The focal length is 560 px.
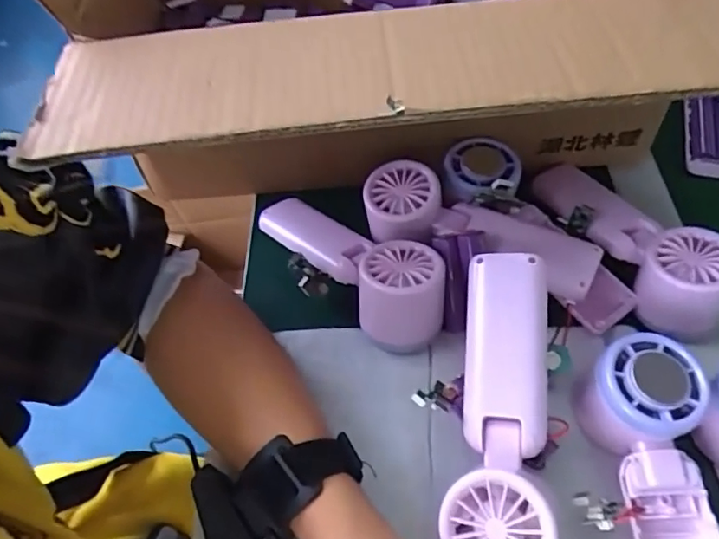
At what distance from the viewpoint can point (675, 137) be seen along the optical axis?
0.548 m

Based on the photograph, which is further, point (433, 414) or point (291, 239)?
point (291, 239)

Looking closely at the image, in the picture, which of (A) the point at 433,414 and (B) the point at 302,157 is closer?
(A) the point at 433,414

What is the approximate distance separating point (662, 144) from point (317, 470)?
0.484m

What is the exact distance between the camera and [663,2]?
12.48 inches

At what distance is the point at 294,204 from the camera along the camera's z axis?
0.448 m

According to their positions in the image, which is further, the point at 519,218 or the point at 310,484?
the point at 519,218

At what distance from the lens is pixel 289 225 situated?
0.429 m

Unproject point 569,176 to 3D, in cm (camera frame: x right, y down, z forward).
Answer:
(16.9, -7.5, 45.0)

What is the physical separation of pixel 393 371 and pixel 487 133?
0.620 feet

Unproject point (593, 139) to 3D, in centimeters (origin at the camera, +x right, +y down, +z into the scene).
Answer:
(18.4, -10.2, 43.9)

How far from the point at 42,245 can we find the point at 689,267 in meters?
0.368

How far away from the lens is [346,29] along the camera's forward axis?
0.325 m

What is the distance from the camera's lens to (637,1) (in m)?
0.312

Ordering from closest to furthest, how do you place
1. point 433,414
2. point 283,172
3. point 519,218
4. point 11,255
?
point 11,255 < point 433,414 < point 519,218 < point 283,172

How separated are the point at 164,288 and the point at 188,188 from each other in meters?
0.147

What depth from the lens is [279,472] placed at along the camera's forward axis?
0.898ft

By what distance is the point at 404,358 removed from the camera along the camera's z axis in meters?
0.372

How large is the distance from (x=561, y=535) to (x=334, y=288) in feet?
0.672

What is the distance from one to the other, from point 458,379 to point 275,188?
0.723 feet

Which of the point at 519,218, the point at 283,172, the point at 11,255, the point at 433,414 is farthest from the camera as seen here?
the point at 283,172

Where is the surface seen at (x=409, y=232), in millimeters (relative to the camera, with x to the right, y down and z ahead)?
(34, -25, 387)

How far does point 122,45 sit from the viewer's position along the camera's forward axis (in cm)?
33.2
